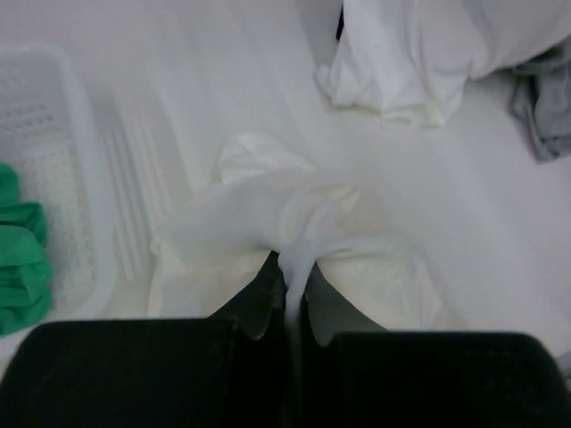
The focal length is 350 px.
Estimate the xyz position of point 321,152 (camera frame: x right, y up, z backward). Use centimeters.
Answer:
(3.7, 7.3, -40.8)

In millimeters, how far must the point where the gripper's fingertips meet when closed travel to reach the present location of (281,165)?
247

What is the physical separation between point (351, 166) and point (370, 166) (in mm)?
23

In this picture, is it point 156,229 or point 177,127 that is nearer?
point 156,229

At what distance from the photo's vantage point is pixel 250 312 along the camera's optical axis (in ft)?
0.272

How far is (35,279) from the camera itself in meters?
0.299

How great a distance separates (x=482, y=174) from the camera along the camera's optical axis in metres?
0.415

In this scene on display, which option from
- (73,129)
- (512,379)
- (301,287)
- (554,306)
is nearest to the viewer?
(512,379)

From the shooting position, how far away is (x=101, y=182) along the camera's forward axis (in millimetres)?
262

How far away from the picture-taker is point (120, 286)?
333 mm

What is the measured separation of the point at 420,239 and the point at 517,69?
278 mm

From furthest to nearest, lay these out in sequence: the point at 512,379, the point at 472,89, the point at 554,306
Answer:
the point at 472,89 → the point at 554,306 → the point at 512,379

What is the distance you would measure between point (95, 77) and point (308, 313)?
0.461m

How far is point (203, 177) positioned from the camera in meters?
0.384

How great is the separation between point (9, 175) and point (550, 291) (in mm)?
576

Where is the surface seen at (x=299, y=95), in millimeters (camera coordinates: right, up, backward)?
(12, 149, -436)

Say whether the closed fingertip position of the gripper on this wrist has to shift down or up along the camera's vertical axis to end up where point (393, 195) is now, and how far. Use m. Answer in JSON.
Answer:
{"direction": "up", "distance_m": 0.041}

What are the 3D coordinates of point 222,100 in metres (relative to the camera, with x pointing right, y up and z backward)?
(-0.083, 0.140, -0.425)

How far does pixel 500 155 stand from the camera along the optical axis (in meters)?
0.428

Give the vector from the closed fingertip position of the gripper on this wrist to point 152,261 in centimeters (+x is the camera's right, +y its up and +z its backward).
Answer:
(-13.8, -2.8, -19.5)

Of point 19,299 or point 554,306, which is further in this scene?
point 554,306

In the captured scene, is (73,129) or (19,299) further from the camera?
(19,299)

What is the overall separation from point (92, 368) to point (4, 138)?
43.4cm

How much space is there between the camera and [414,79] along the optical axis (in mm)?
420

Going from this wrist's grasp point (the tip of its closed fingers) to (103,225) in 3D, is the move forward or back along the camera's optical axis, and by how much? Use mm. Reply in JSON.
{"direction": "forward", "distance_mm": 100}

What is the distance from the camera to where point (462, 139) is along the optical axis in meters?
0.433

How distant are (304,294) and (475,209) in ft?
1.208
